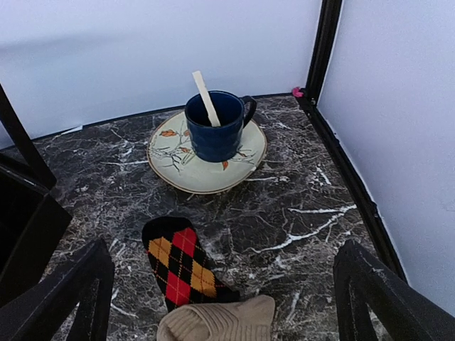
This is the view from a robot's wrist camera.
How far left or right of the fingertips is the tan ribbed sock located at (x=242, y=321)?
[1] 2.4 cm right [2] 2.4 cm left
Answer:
[1] 2.4 cm right
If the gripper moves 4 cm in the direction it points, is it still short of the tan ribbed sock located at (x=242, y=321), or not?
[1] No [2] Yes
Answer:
[2] Yes
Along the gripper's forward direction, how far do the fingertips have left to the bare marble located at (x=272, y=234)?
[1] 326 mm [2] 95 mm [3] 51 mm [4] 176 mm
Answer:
[4] 176 mm
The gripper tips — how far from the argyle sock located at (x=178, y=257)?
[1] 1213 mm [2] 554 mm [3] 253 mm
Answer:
[3] 253 mm
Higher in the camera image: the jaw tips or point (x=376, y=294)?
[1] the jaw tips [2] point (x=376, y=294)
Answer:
[1] the jaw tips
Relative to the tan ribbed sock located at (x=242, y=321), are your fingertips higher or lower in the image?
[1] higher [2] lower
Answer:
[1] higher
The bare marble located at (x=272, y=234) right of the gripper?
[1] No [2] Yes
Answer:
[2] Yes
